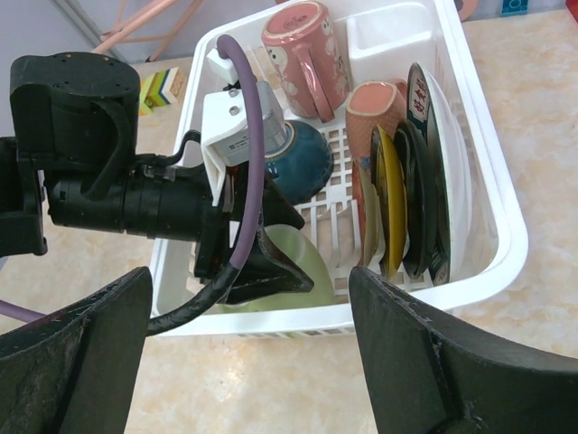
**please estimate depth for the spot at [98, 207]
[1] 253 millimeters
[2] 1110 millimeters
[3] 2324 millimeters
[4] 530 millimeters**
1

**please estimate depth for the pink mug at pixel [306, 50]
[1] 322 millimeters
[2] 455 millimeters**
2

**please estimate depth for the spot at [78, 99]
[1] 202 millimeters
[2] 298 millimeters
[3] 439 millimeters**
1

**please estimate depth for the spot at [8, 139]
[1] 238 millimeters
[2] 167 millimeters
[3] 484 millimeters
[4] 339 millimeters**
1

**please estimate depth for the spot at [321, 348]
[1] 291 millimeters
[2] 425 millimeters**
2

**please estimate depth for the spot at [573, 305]
[1] 200 millimeters
[2] 683 millimeters
[3] 369 millimeters**
3

**Could you work out the distance between the pink mug at pixel [306, 50] and the spot at [98, 207]?
[1] 312 millimeters
[2] 627 millimeters
[3] 77 millimeters
[4] 155 millimeters**
1

